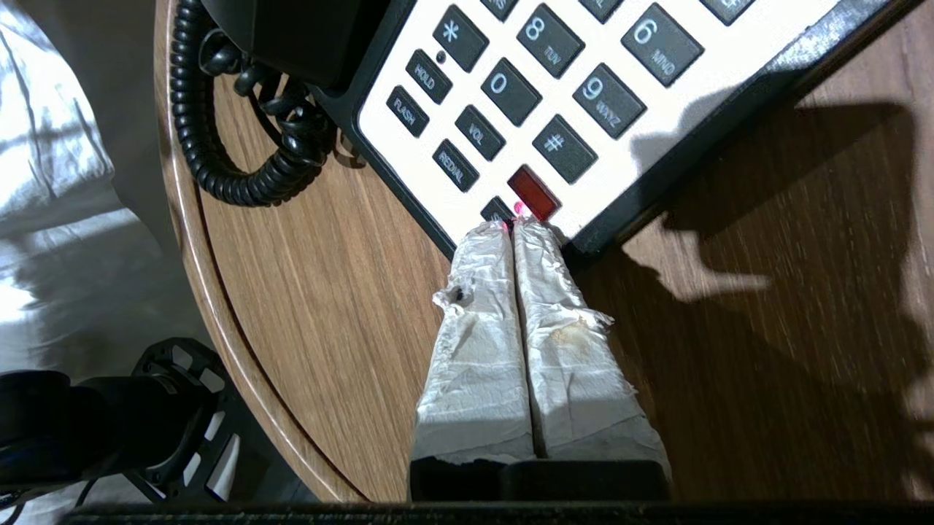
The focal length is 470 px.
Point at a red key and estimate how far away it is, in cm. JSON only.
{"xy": [535, 192], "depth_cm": 12.4}
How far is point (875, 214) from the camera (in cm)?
11.9
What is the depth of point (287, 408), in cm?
25.0
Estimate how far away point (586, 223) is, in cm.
11.9
